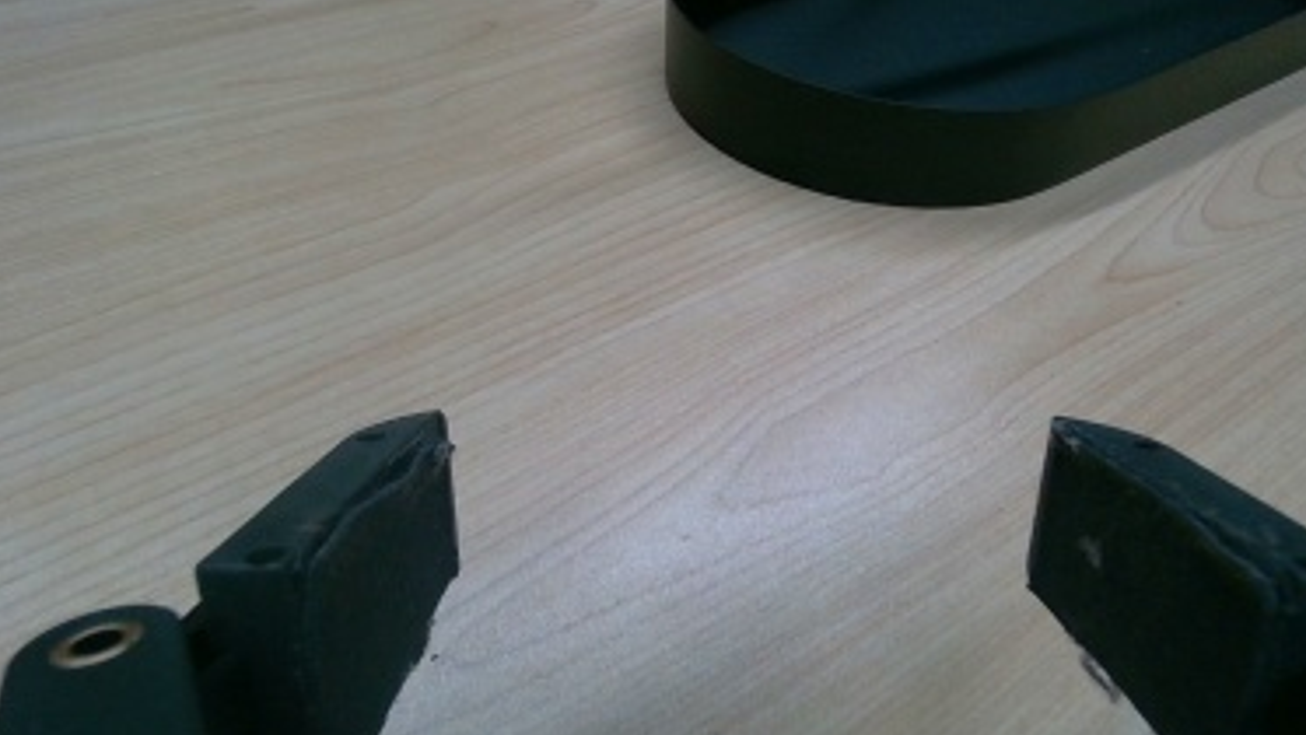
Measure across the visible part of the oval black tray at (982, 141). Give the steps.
True size ≈ 19.3 cm
Edges: (670, 99), (1234, 99)
Size in the image = 1234 − 670 = 564 px
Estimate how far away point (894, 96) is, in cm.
26.0
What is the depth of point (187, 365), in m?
0.17
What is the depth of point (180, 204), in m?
0.21
